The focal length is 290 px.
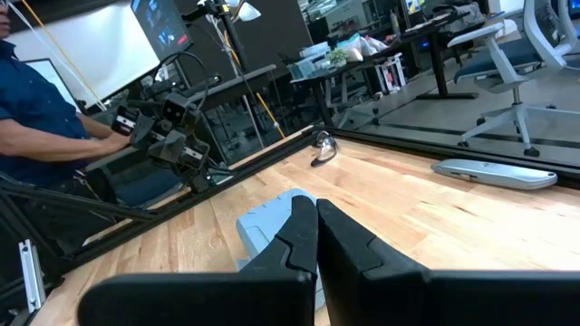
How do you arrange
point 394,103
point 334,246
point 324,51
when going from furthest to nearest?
point 394,103, point 324,51, point 334,246

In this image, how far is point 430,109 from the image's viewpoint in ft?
9.729

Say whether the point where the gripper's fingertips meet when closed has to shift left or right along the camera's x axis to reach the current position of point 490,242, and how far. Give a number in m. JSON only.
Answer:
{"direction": "right", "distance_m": 0.192}

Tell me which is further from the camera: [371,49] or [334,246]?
[371,49]

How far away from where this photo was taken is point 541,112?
6.622 feet

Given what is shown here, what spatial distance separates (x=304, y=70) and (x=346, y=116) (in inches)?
36.95

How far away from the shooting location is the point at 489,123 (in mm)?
1941

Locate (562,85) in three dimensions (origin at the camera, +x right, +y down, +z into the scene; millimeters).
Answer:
(2127, -616, 2278)

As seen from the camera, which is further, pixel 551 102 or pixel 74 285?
pixel 551 102

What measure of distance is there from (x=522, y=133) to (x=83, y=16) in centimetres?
379.4

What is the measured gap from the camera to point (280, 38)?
279.6 cm

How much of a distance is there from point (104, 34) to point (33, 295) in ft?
10.319

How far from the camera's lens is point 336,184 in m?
0.538

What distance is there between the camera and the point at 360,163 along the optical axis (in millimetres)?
579

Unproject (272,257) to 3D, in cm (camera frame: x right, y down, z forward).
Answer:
(-0.4, 2.0, 6.3)

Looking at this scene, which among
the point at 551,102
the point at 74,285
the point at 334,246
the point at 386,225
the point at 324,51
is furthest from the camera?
the point at 324,51

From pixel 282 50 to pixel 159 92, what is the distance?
2.419 m

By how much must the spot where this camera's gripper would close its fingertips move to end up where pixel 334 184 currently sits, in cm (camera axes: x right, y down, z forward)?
(7.0, 1.8, 43.1)

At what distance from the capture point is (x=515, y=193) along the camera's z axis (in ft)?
1.117

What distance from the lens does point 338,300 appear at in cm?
7.5

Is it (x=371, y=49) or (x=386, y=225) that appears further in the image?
(x=371, y=49)

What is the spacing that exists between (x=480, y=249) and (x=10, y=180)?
32.09 inches

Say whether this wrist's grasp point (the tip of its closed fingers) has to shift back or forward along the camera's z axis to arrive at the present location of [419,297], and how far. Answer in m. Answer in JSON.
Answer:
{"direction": "back", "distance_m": 0.070}

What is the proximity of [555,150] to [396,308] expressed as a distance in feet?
7.028

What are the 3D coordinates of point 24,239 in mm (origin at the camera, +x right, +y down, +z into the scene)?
(-557, 158, 608)

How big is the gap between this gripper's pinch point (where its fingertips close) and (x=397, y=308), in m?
0.065

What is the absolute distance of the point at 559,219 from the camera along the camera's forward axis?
0.942 feet
